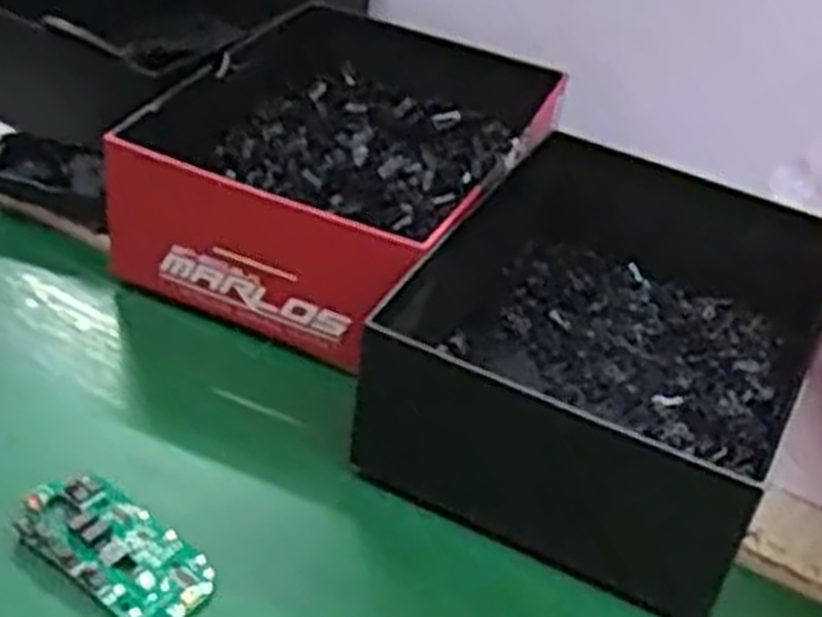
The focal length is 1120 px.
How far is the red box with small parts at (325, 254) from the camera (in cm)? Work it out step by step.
Endpoints: (111, 271), (563, 77)
True span ≈ 30.0 cm
Apparent span = √((563 - 111)² + (271 - 77)²) = 492 px
Depth = focal length · true span / apparent span = 1120 · 30.0 / 492 = 68.3 cm
